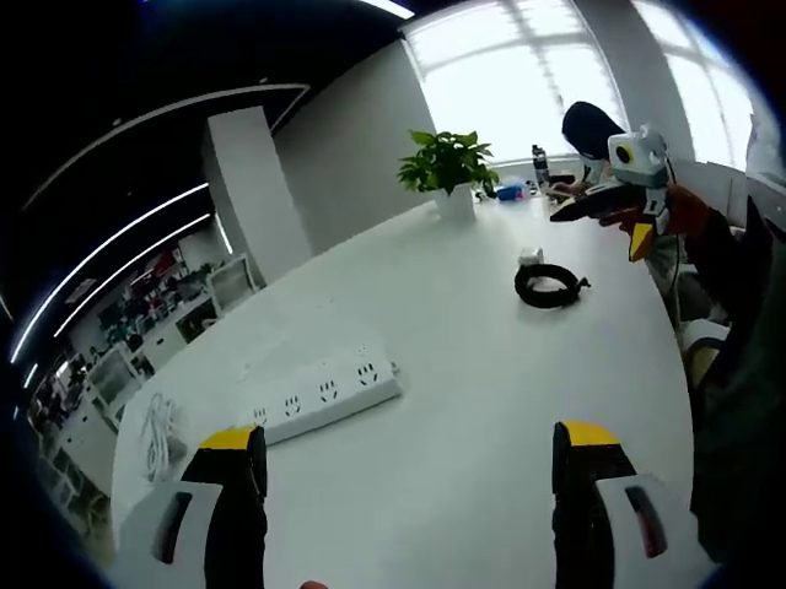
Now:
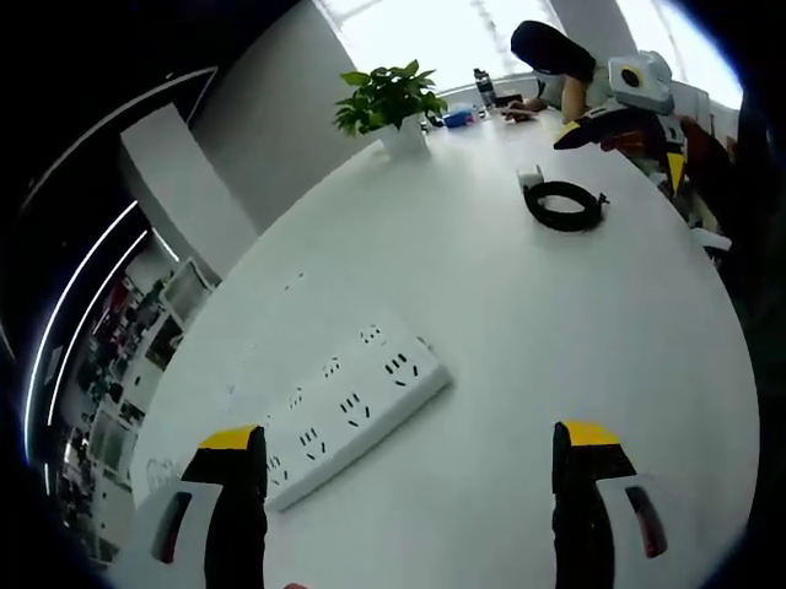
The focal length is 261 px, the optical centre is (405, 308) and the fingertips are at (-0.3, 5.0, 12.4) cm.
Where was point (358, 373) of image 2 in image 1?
[339, 370]
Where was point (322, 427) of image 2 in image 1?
[302, 397]
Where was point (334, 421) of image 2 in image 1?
[311, 395]
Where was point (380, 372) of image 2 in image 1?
[353, 372]
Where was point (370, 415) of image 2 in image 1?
[336, 397]
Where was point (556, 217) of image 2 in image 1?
[534, 295]
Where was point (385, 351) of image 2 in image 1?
[361, 360]
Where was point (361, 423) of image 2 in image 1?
[329, 401]
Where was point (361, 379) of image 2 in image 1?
[340, 373]
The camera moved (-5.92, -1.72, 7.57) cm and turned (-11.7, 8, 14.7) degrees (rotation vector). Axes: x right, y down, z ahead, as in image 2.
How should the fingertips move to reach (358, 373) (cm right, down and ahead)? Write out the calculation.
Same point in image 1: (339, 370)
Lens distortion: small
With the camera's turn undone = (339, 370) rotated by (11.7, -8, -14.7) degrees = (313, 337)
Shift in x = 313 − 358 = -45 px
Pixels from centre = 313 − 405 = -92 px
Depth = (focal length × move right − pixels from centre × move ahead) / shift = (261 × (-5.92) − (-92) × 7.57) / (-45) = (-1545.12 − (-696.44)) / (-45) = -848.68 / (-45) = 18.9 cm
Right of the camera ≈ -3.5 cm
Down from the camera ≈ 4.9 cm
Offset = (right, down, depth) − fingertips = (-3.5, 4.9, 18.9) − (-0.3, 5.0, 12.4) = (-3.2, -0.1, 6.5) cm
Is that point where the fingertips would close? no
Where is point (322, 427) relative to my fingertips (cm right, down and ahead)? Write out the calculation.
Same point in image 1: (302, 397)
Lens distortion: large, but it has little effect on this depth
With the camera's turn undone = (302, 397) rotated by (11.7, -8, -14.7) degrees = (285, 372)
Shift in y = 372 − 427 = -55 px
Pixels from centre = 372 − 308 = 64 px
Depth = (focal length × move down − pixels from centre × move ahead) / shift = (261 × (-1.72) − 64 × 7.57) / (-55) = (-448.92 − 484.48) / (-55) = -933.4 / (-55) = 17.0 cm
Right of the camera ≈ -6.1 cm
Down from the camera ≈ 8.7 cm
Offset = (right, down, depth) − fingertips = (-6.1, 8.7, 17.0) − (-0.3, 5.0, 12.4) = (-5.8, 3.7, 4.6) cm
Is that point where the fingertips would close? no
